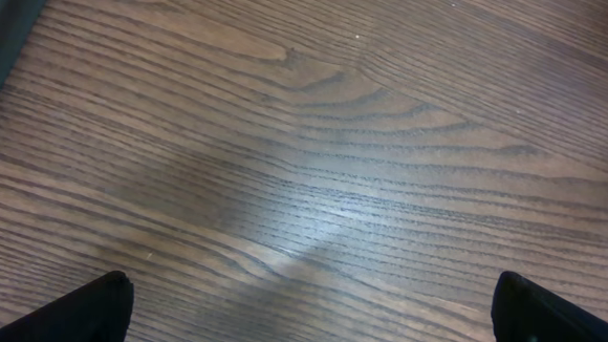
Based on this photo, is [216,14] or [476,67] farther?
[476,67]

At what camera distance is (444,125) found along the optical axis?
0.755ft

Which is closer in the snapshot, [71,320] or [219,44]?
[71,320]

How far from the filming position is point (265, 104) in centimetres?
21.4

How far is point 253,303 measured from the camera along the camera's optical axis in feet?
0.630

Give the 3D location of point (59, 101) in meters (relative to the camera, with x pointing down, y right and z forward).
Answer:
(-0.040, -0.141, 0.195)

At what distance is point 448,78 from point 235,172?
16.0 centimetres

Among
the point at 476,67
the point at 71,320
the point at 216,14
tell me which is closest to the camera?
the point at 71,320

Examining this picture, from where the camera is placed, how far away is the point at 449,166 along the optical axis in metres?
0.225

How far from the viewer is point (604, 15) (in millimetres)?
268

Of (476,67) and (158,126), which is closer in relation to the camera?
(158,126)

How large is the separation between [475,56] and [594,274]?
0.562 feet

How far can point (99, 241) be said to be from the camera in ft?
0.610

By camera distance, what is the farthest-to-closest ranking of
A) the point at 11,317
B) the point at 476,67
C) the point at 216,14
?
the point at 476,67 > the point at 216,14 > the point at 11,317

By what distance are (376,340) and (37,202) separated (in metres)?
0.206

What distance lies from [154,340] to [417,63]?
23.5cm

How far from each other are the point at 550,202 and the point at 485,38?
127 millimetres

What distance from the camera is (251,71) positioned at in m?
0.216

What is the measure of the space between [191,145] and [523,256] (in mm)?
225

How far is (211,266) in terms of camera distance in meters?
0.192

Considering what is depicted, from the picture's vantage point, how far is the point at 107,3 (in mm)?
210

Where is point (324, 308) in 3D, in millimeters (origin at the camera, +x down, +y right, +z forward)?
(80, 12, 198)

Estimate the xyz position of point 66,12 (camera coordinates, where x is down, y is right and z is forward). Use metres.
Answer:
(-0.096, -0.143, 0.205)
